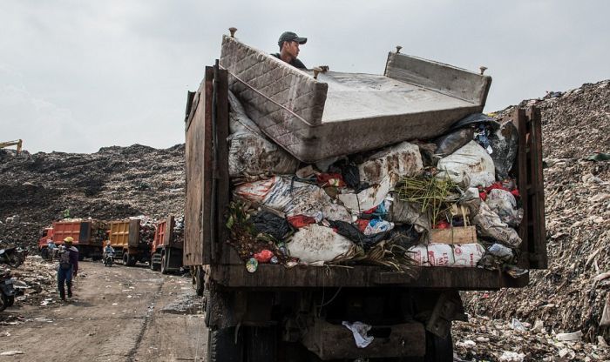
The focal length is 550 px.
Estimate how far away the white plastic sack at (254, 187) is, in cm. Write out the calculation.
Opposite edges: (234, 189), (278, 180)
Real span ≈ 27.5 cm
Span in pixels = √((278 − 234)² + (189 − 180)²) = 45 px
Depth = focal length × real span ÷ span in pixels = 550 × 27.5 ÷ 45 = 336.1 cm
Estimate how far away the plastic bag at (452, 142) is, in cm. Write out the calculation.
Opposite edges: (436, 150), (473, 132)
Real span ≈ 30.3 cm
Span in pixels = √((473 − 436)² + (150 − 132)²) = 41 px
Depth = focal length × real span ÷ span in pixels = 550 × 30.3 ÷ 41 = 406.5 cm
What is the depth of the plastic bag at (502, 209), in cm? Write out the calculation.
Opposite edges: (490, 190), (520, 221)
Real span ≈ 29.7 cm
Span in pixels = √((520 − 490)² + (221 − 190)²) = 43 px
Depth = focal length × real span ÷ span in pixels = 550 × 29.7 ÷ 43 = 379.9 cm
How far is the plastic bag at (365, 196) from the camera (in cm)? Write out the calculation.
Opposite edges: (339, 202), (395, 180)
Real span ≈ 38.8 cm
Span in pixels = √((395 − 339)² + (202 − 180)²) = 60 px
Depth = focal length × real span ÷ span in pixels = 550 × 38.8 ÷ 60 = 355.7 cm
